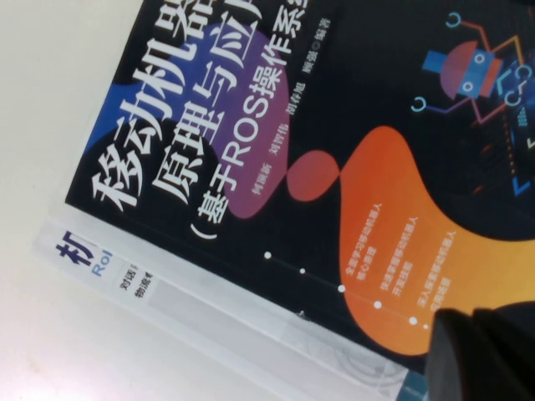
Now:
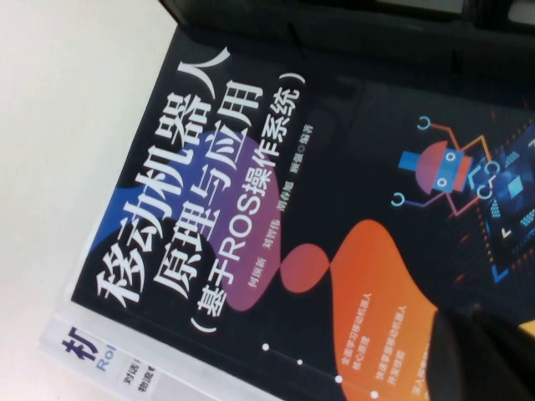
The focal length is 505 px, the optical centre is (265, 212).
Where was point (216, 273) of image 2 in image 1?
[218, 179]
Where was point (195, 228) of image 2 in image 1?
[197, 131]
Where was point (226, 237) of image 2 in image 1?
[230, 141]
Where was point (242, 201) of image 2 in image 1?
[248, 103]
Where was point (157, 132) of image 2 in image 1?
[157, 23]
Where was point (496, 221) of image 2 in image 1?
[523, 130]
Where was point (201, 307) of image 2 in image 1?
[201, 213]
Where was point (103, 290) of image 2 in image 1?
[98, 192]
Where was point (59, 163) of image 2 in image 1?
[51, 60]
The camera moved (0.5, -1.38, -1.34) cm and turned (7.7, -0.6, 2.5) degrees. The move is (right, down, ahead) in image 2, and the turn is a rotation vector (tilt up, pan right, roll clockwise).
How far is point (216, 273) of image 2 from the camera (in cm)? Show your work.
Same point in image 1: (218, 179)
Lens distortion: small
With the camera's turn undone = (218, 179) rotated by (-7.7, 0.6, -2.5) degrees = (223, 249)
Parallax in y = 249 − 273 = -24 px
Pixels from centre = 249 − 212 = 37 px
Depth = (focal length × move down − pixels from centre × move ahead) ÷ parallax = (505 × (-1.38) − 37 × (-1.34)) ÷ (-24) = (-696.9 − (-49.58)) ÷ (-24) = -647.32 ÷ (-24) = 27.0 cm
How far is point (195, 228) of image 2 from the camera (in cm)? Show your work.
Same point in image 1: (197, 131)
Lens distortion: small
With the camera's turn undone = (197, 131) rotated by (-7.7, 0.6, -2.5) degrees = (201, 202)
Parallax in y = 202 − 228 = -26 px
Pixels from centre = 202 − 212 = -10 px
Depth = (focal length × move down − pixels from centre × move ahead) ÷ parallax = (505 × (-1.38) − (-10) × (-1.34)) ÷ (-26) = (-696.9 − 13.4) ÷ (-26) = -710.3 ÷ (-26) = 27.3 cm
